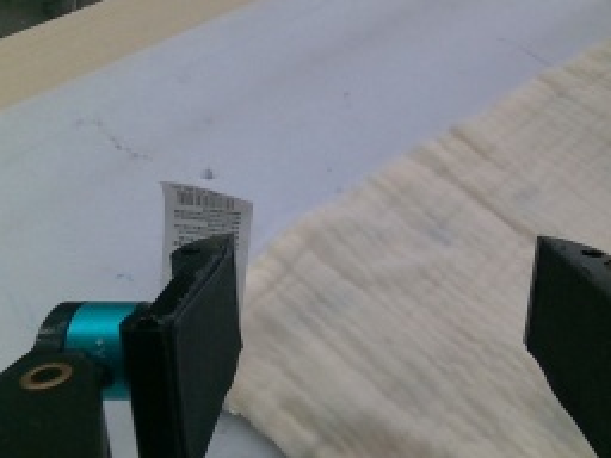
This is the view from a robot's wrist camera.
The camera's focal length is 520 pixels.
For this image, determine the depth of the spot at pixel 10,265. Around 8.2 inches
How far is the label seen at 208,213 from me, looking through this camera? Around 6.9 inches
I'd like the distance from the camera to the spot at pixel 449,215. Around 8.9 inches
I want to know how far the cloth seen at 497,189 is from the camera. Around 9.3 inches
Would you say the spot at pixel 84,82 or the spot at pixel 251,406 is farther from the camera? The spot at pixel 84,82
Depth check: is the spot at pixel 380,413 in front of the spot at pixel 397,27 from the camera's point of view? Yes
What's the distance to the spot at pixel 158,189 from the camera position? Around 9.1 inches
